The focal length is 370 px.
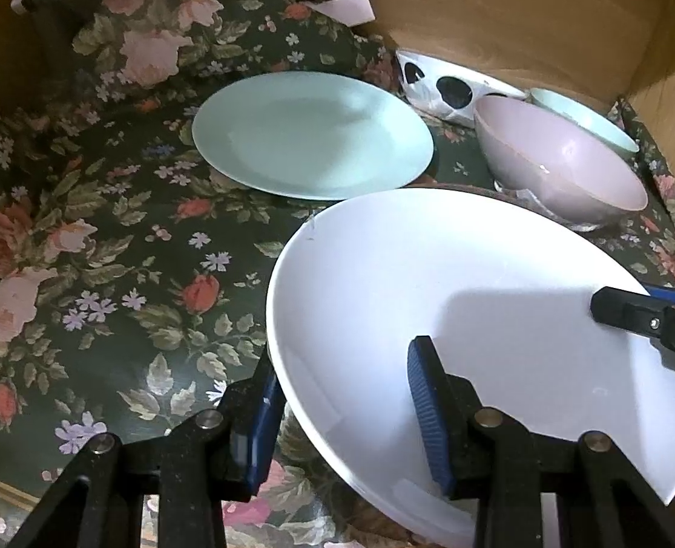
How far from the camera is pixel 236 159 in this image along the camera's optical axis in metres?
0.239

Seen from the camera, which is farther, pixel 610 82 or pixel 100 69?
pixel 610 82

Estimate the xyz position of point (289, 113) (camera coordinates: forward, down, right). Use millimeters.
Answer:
(292, -135, -42)

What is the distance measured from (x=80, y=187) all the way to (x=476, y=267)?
9.82 inches

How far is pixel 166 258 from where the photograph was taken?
179 millimetres

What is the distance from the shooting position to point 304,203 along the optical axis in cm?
22.0

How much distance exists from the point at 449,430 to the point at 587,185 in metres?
0.294

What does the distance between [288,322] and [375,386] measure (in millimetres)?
37

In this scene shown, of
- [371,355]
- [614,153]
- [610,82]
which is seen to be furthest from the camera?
[610,82]

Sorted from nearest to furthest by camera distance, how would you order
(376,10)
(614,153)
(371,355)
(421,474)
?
(421,474)
(371,355)
(614,153)
(376,10)

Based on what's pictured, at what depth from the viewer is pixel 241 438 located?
0.246 feet

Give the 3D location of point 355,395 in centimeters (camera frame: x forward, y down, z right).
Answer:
(11.5, 3.9, 0.6)

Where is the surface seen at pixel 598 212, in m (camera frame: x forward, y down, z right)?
(0.189, -0.037, 0.164)

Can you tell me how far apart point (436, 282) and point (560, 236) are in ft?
0.280

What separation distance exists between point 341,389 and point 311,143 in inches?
8.08

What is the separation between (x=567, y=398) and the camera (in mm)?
131

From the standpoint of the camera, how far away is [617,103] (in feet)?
1.316

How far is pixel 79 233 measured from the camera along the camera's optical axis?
0.180 metres

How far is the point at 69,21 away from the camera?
194mm

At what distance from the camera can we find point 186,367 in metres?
0.144

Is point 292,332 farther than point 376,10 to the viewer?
No

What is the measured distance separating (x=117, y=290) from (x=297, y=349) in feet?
0.354

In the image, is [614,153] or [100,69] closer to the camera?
[100,69]
